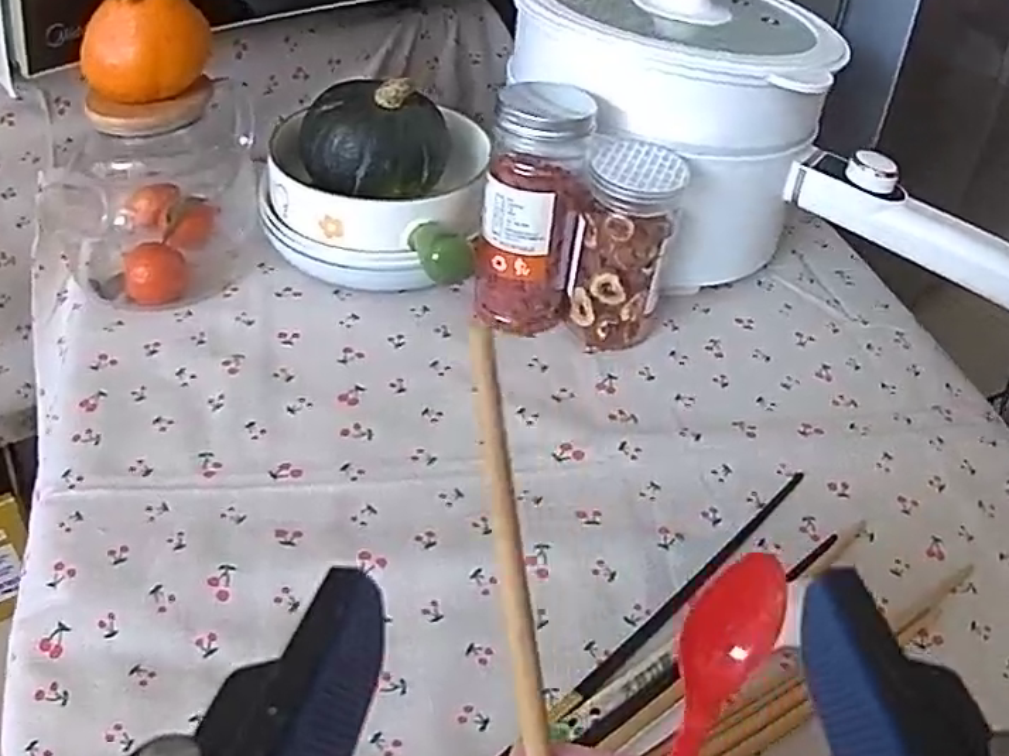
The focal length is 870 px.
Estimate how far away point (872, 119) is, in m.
0.748
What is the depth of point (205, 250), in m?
0.548
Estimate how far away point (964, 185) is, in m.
1.096
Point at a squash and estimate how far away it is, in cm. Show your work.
Pixel: (372, 139)
Endpoints: (298, 138), (450, 138)
Apparent size = 450 - 298 = 152 px
True size ≈ 9.7 cm
Distance from the camera = focal length * true size / apparent size = 870 * 9.7 / 152 = 55.5 cm
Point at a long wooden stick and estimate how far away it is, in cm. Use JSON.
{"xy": [537, 751], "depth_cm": 22.1}
